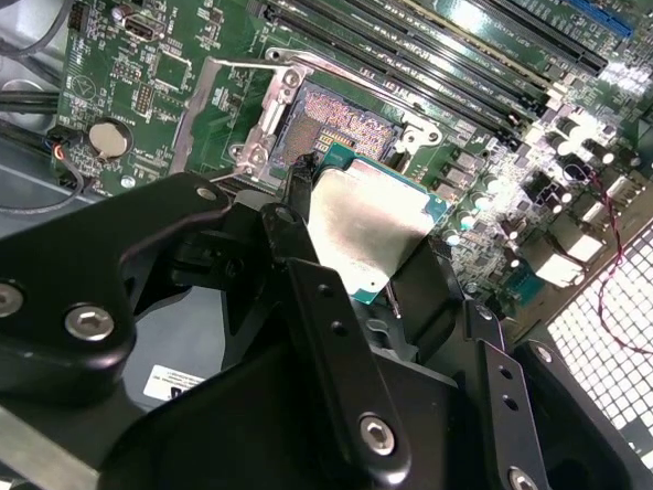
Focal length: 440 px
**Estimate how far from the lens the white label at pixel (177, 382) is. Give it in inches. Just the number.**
7.6

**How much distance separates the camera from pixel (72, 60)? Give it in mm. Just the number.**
222

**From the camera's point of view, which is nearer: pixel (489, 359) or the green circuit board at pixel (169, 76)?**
pixel (489, 359)

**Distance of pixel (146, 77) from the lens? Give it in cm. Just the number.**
22.6

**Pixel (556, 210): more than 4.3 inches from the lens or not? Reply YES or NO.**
YES

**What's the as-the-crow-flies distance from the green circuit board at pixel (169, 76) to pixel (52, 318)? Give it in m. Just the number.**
0.196

